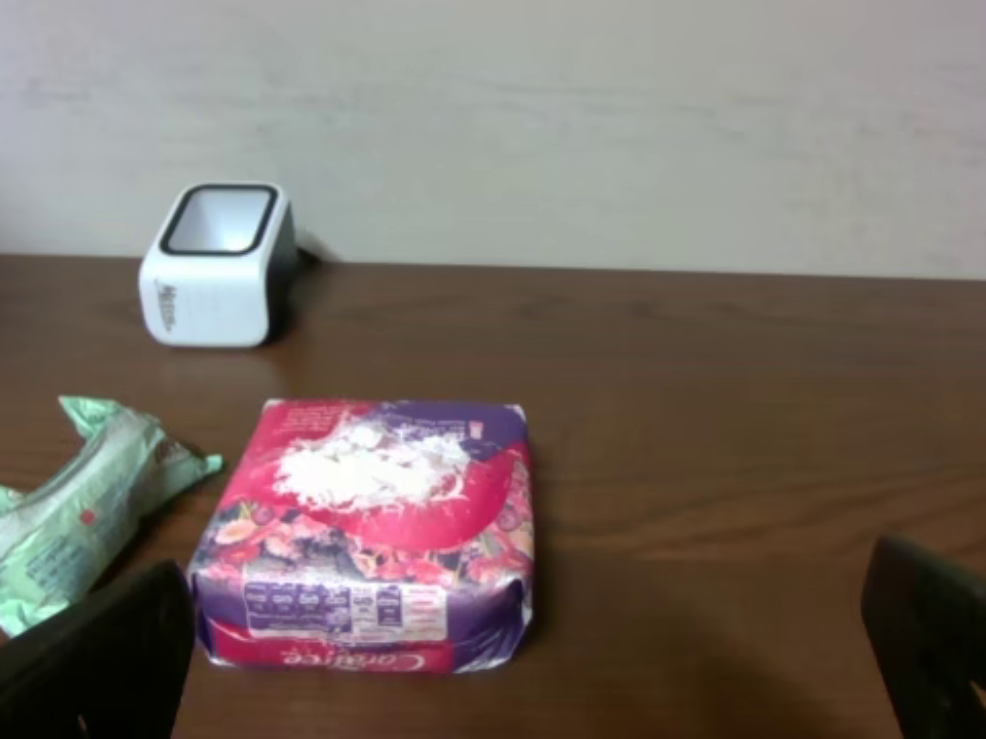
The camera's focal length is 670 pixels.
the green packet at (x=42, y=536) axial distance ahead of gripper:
143 millimetres
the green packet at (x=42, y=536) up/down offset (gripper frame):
104 millimetres down
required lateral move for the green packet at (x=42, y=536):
left
